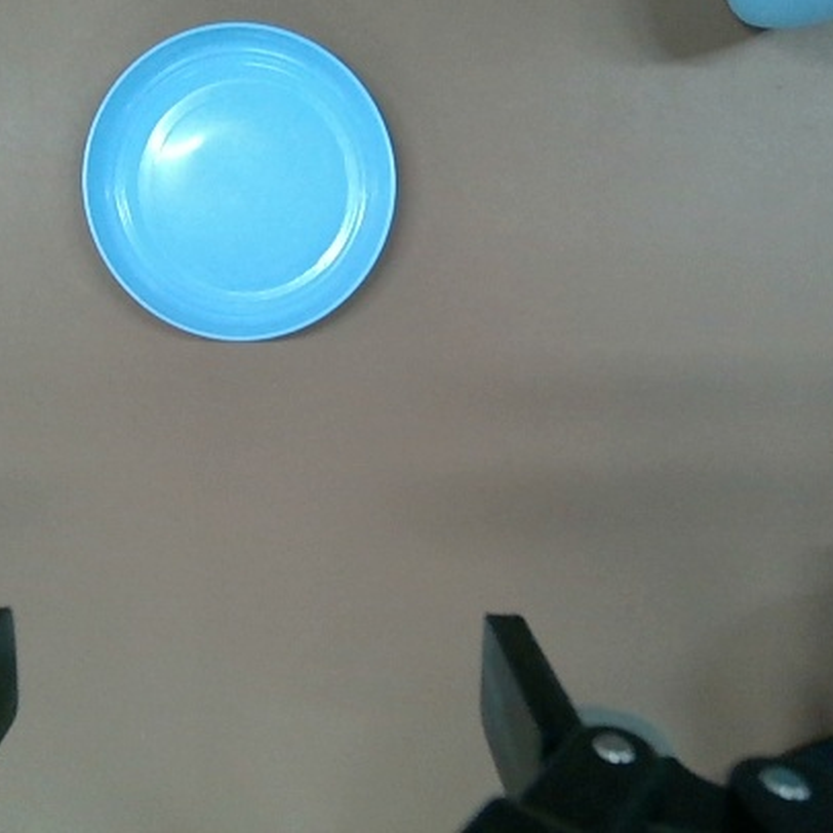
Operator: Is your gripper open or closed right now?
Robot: My gripper is open, with its fingers spread wide apart.
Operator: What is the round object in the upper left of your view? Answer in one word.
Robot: Plate
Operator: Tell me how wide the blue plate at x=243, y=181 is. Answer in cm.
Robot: 20.3 cm
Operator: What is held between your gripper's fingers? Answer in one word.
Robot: Nothing
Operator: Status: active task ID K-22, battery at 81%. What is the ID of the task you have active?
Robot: Task K-22
